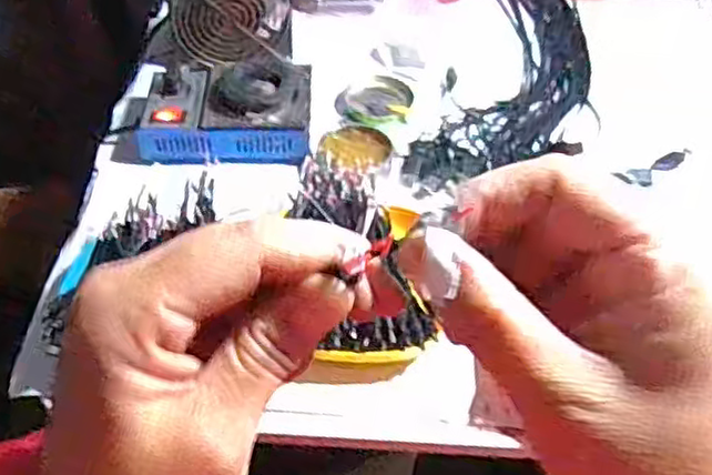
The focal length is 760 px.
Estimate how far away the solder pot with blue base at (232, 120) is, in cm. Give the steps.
Edges: (135, 127), (308, 128)
Actual size ≈ 15.4 cm
Apparent size = sqrt((308 - 135)^2 + (128 - 127)^2) = 173 px
Distance from the camera = focal length * actual size / apparent size = 760 * 15.4 / 173 = 67.7 cm
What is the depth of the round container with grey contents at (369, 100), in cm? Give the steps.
Edges: (334, 106), (414, 95)
Actual size ≈ 7.4 cm
Apparent size = sqrt((414 - 334)^2 + (106 - 95)^2) = 81 px
Distance from the camera = focal length * actual size / apparent size = 760 * 7.4 / 81 = 69.4 cm
